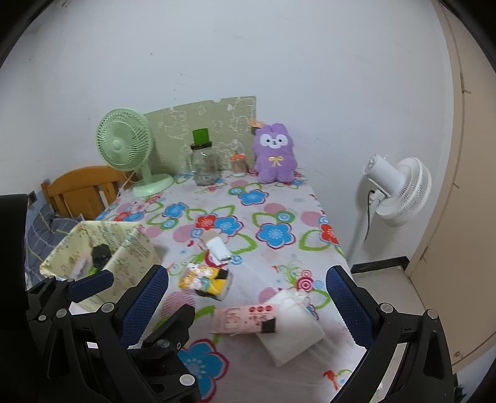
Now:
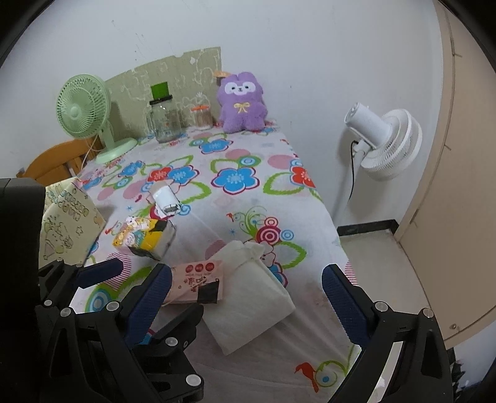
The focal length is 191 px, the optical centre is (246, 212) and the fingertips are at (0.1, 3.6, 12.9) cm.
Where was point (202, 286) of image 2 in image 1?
[264, 322]
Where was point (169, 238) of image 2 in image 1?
[228, 283]
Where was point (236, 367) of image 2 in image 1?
[285, 374]
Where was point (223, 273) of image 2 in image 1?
[278, 313]
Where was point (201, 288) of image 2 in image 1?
[264, 323]
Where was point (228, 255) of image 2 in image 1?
[280, 300]
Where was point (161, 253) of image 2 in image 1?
[223, 295]
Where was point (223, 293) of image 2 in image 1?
[278, 326]
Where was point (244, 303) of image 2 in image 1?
[291, 332]
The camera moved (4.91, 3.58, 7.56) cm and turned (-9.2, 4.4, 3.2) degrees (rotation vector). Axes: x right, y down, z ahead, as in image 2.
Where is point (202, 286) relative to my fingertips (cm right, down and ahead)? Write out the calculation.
Match in image 1: (264, 322)
Lens distortion: too large to triangulate
Depth ≈ 15.0 cm
Right of the camera ≈ -3.7 cm
Down from the camera ≈ 6.3 cm
From the fingertips = (right, down, depth) - fingertips = (-3.7, 6.3, 15.0) - (0.1, 3.6, 12.9) = (-3.8, 2.7, 2.1) cm
Between the fingers? no
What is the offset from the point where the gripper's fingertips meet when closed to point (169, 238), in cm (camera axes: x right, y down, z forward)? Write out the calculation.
Match in image 1: (228, 283)
Lens distortion: too large to triangulate
Depth ≈ 21.8 cm
Right of the camera ≈ -9.4 cm
Down from the camera ≈ 3.1 cm
From the fingertips = (right, down, depth) - fingertips = (-9.4, 3.1, 21.8) - (0.1, 3.6, 12.9) = (-9.5, -0.5, 8.9) cm
Between the fingers? no
